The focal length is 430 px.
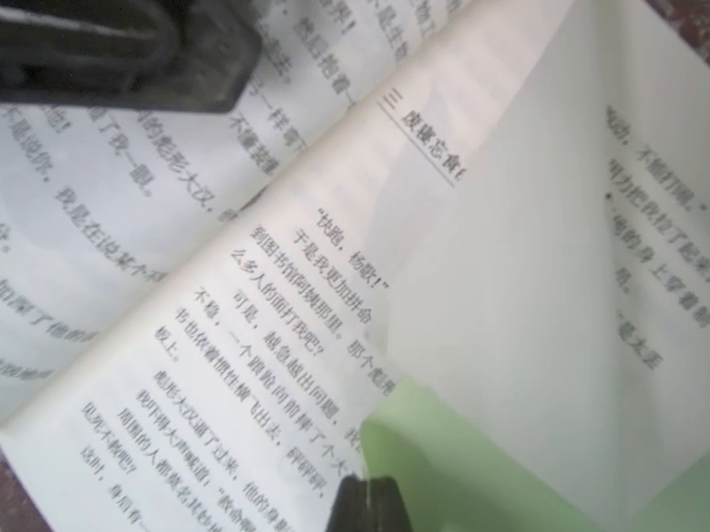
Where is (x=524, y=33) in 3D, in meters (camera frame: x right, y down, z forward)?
(0.043, -0.055, 0.106)

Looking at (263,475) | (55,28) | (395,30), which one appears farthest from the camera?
(263,475)

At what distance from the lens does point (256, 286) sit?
120 mm

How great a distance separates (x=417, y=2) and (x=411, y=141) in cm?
3.0

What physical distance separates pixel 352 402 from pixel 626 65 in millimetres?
107

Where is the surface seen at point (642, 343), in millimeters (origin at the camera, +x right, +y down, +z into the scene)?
(73, 18, 108)

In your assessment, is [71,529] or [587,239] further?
[71,529]

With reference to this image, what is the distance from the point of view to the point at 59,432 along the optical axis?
0.13 m

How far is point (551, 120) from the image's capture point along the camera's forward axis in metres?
0.11

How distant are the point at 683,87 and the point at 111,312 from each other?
154 millimetres

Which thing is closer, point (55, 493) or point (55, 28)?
point (55, 28)

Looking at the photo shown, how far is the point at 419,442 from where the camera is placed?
11.5cm

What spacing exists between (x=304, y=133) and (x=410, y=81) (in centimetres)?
3.3

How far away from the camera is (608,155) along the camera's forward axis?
106 mm

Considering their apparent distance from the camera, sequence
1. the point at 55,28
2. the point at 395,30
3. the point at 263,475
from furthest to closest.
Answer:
the point at 263,475 > the point at 395,30 > the point at 55,28

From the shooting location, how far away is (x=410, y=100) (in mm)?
112

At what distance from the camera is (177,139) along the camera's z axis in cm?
9.4

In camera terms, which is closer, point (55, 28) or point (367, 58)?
point (55, 28)

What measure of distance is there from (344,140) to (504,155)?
0.137 feet

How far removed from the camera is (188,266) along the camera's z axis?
0.402 feet

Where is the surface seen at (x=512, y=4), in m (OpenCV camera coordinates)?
(0.040, -0.062, 0.107)

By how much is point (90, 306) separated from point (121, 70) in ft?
0.20

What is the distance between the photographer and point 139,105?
0.07 m
